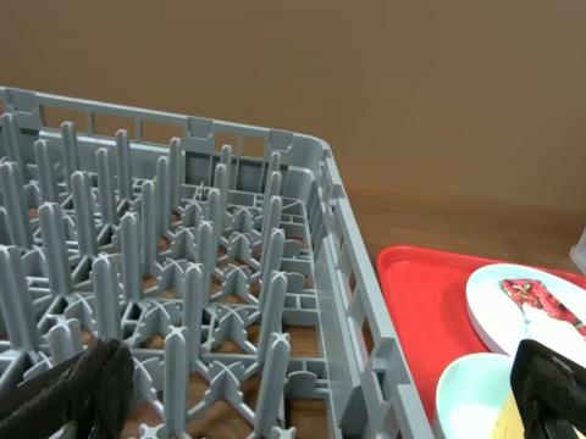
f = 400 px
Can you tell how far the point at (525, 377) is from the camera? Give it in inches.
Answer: About 3.3 in from the camera.
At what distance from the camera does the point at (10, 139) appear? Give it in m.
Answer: Roughly 0.423 m.
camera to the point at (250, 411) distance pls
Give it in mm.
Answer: Somewhere near 251 mm.
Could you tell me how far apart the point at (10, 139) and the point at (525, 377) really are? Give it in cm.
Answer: 49.3 cm or so.
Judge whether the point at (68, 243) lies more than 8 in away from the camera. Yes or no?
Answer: Yes
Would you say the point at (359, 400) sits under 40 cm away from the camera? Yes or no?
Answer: Yes
